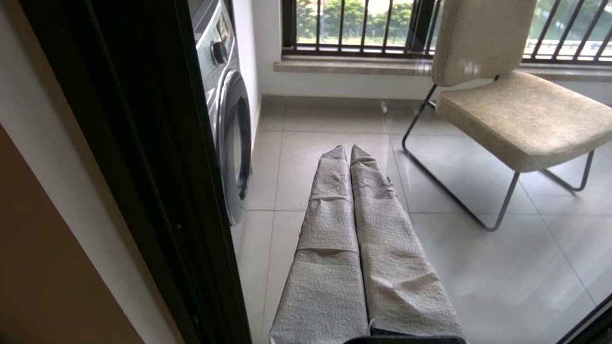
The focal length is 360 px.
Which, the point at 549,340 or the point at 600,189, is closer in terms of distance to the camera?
the point at 549,340

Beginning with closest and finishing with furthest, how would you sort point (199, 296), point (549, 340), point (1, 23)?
point (1, 23)
point (199, 296)
point (549, 340)

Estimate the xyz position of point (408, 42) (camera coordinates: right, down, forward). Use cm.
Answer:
(56.9, -71.4, 199.6)

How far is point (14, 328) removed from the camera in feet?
1.765

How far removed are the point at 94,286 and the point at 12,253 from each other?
96 mm

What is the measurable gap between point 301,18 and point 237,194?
3.950ft

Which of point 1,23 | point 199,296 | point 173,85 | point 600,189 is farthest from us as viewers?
point 600,189

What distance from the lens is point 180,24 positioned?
37.6 centimetres

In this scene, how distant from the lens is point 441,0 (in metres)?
1.847

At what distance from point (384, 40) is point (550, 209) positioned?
118.5 centimetres

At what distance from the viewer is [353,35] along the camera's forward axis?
1966 mm

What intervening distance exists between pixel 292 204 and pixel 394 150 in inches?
24.65

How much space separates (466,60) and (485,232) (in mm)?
738

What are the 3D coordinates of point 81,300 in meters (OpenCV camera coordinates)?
(-0.301, 0.173, 0.485)

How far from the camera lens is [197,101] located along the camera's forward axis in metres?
0.438

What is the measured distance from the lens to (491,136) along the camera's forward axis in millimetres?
1329

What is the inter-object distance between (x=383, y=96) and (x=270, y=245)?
1.147 meters

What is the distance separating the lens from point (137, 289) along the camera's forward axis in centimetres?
54.1

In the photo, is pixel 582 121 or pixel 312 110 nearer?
pixel 582 121

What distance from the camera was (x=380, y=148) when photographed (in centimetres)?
183.5

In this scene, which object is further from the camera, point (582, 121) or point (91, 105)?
point (582, 121)

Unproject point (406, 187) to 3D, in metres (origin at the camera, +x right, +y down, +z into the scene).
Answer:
(0.459, 0.075, 1.642)

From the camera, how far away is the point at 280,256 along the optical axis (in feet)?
4.485
